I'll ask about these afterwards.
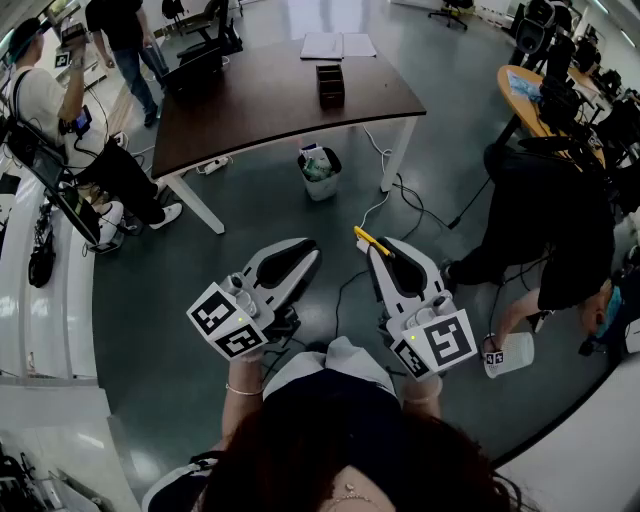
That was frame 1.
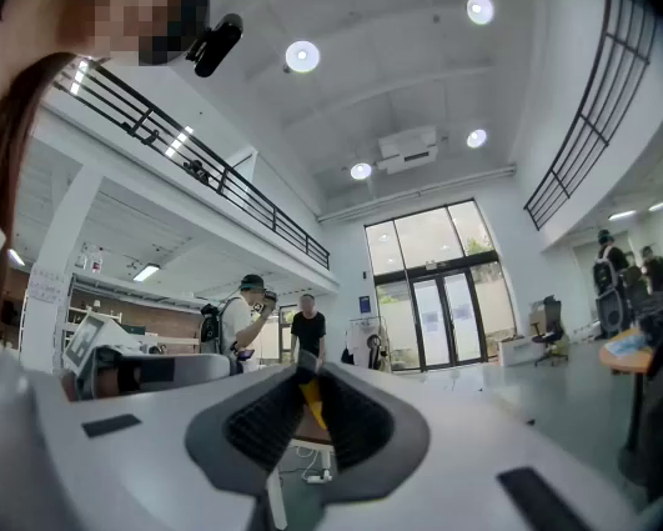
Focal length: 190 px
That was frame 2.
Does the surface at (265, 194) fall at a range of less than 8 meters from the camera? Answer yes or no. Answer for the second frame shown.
Yes.
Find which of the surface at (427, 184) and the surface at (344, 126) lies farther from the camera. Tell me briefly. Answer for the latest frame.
The surface at (427, 184) is the more distant one.
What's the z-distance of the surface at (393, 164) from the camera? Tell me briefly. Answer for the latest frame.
Its depth is about 4.39 meters.
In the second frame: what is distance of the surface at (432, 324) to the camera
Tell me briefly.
4.29 meters, roughly.
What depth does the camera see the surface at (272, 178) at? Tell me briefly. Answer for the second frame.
Roughly 3.95 meters from the viewpoint.
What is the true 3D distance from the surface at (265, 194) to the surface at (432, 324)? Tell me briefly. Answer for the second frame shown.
They're about 4.86 meters apart.
